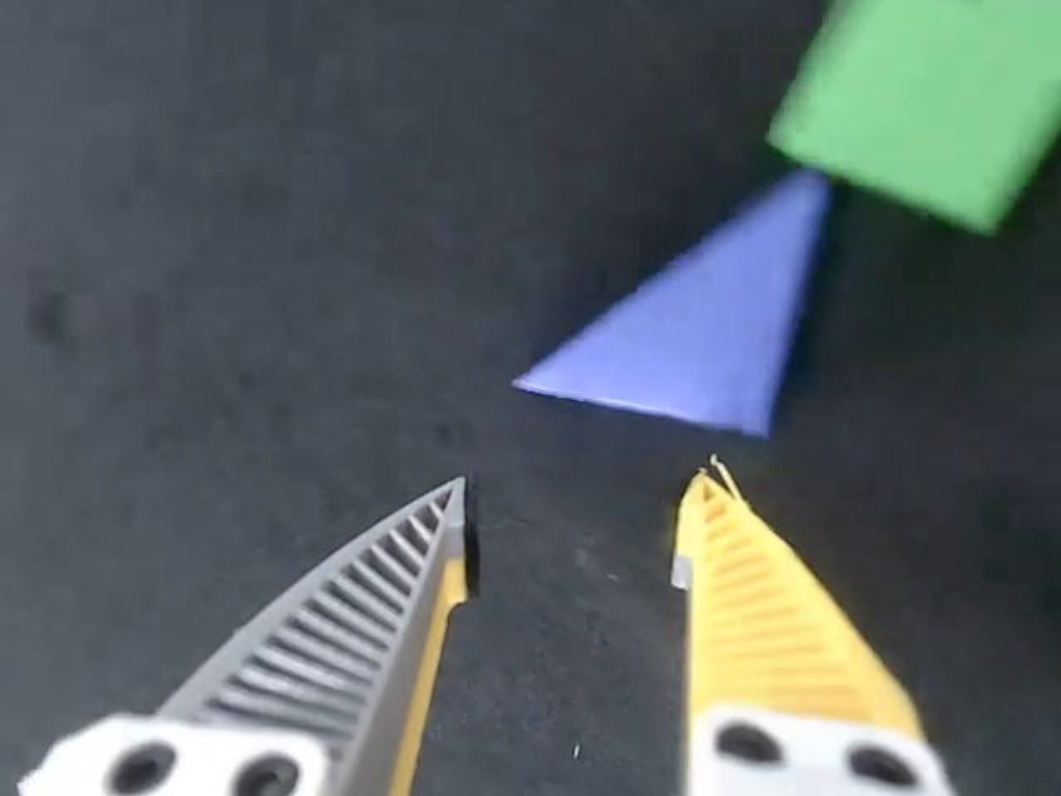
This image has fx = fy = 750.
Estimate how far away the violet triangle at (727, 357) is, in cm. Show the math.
Real size ≈ 3.5 cm
Edges: (662, 270), (771, 416)
Size in the image = √((771 - 662)² + (416 - 270)²) = 182 px
Depth = focal length · real size / size in the image = 750 · 3.5 / 182 = 14.4 cm
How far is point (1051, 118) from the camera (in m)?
0.121
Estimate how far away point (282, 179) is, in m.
0.174
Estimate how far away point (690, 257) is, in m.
0.145
